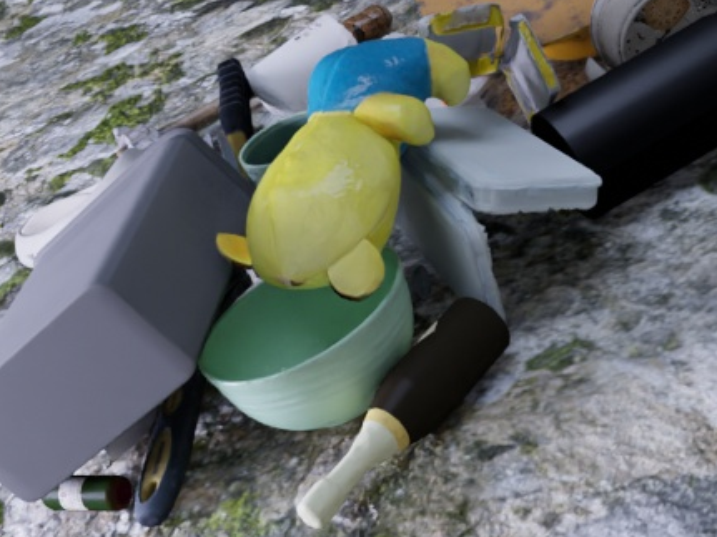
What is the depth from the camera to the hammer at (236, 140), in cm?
133.2
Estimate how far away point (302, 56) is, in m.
1.425
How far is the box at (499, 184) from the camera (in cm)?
108.3
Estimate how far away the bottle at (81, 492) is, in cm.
105.6
